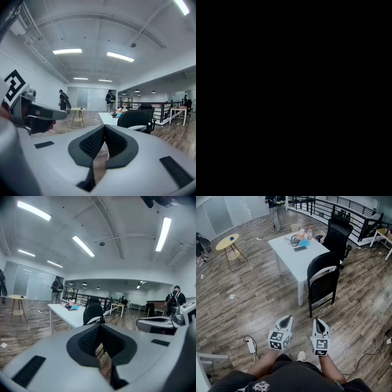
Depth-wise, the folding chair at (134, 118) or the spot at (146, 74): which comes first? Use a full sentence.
Of the two, the folding chair at (134, 118) and the spot at (146, 74), the one nearest the camera is the folding chair at (134, 118).
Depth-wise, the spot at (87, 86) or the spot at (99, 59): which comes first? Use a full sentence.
Of the two, the spot at (87, 86) and the spot at (99, 59), the one nearest the camera is the spot at (99, 59).
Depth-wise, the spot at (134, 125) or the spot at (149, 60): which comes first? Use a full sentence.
Of the two, the spot at (134, 125) and the spot at (149, 60), the one nearest the camera is the spot at (134, 125).
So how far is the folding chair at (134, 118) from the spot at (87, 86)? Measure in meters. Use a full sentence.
The 3D distance between the folding chair at (134, 118) and the spot at (87, 86) comes to 5.98 m.
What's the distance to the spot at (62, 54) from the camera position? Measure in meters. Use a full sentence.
Relative to the camera, the spot at (62, 54) sits at a depth of 2.99 m.
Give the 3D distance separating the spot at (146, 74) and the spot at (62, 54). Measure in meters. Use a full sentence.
The spot at (62, 54) lies at a distance from the spot at (146, 74) of about 5.40 m.
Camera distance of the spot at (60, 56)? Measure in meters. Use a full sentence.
The spot at (60, 56) appears at a camera distance of 3.23 m.
